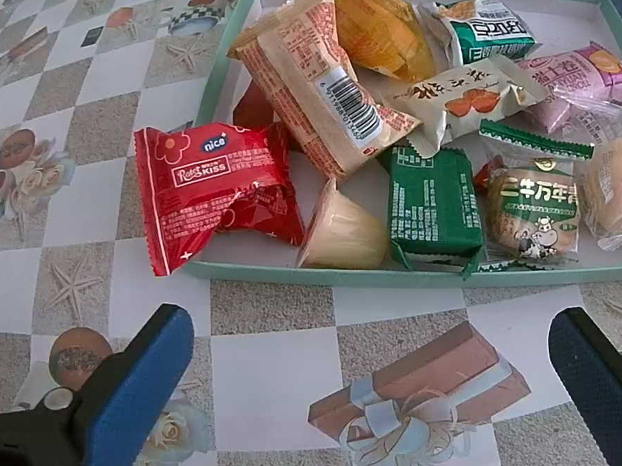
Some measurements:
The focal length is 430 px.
**Question:** In a top-bottom mirrored copy of this photo, which side shows the green biscuit packet at (435, 227), right or left?
A) left
B) right
**Answer:** B)

**Question:** Swinging the camera right or left: which one points it more away from the green biscuit packet at (435, 227)?
A) right
B) left
**Answer:** B)

**Question:** To keep the part of the tray at (563, 17) in the shot while discarding one half, left or right, which half goes?
A) right
B) left
**Answer:** B)

